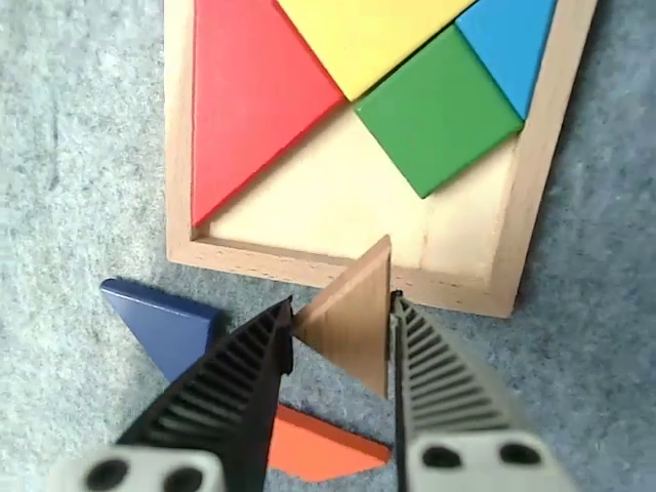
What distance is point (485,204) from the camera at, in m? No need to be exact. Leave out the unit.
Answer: 0.15
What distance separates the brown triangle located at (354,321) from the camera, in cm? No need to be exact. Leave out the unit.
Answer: 12
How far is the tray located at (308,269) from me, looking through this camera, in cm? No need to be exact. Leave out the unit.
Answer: 16
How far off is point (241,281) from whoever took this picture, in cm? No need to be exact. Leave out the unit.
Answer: 18
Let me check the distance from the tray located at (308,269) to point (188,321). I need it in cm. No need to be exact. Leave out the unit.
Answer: 5
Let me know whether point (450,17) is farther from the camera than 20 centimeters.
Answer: No
